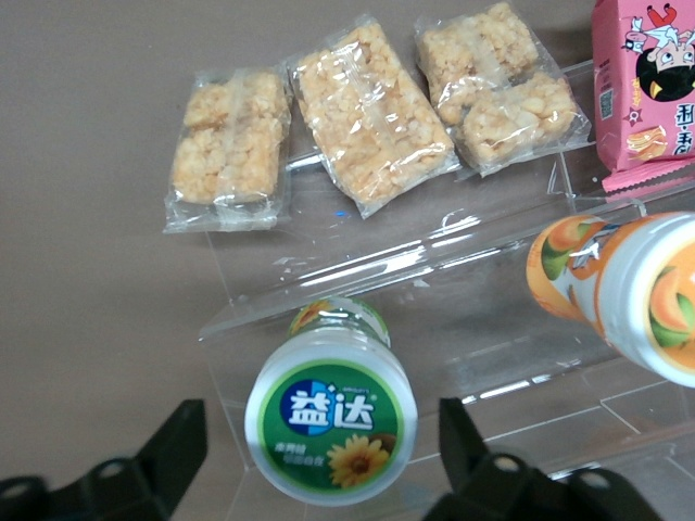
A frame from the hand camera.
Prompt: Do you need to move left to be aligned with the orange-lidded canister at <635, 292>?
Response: no

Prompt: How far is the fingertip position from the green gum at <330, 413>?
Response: roughly 2.7 centimeters

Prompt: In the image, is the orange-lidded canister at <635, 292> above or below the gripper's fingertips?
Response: above

